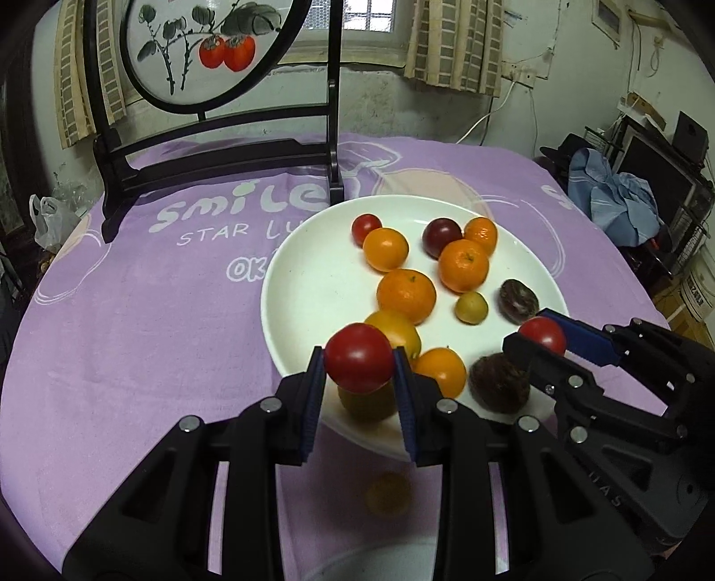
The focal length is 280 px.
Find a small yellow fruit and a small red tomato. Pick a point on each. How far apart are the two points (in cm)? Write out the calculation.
Small yellow fruit: pixel (388, 494), depth ≈ 11.5 cm
Small red tomato: pixel (366, 228), depth ≈ 24.8 cm
Difference across the image ≈ 16.4 cm
Depth difference = 24.8 - 11.5 = 13.3 cm
Distance = √(difference across the image² + depth difference²) = √(16.4² + 13.3²) = 21.1 cm
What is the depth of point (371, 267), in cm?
24.7
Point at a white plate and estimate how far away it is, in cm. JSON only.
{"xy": [304, 286], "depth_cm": 21.9}
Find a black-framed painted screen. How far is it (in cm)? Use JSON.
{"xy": [216, 158], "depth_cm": 31.0}
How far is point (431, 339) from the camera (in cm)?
20.2
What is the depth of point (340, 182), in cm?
31.7
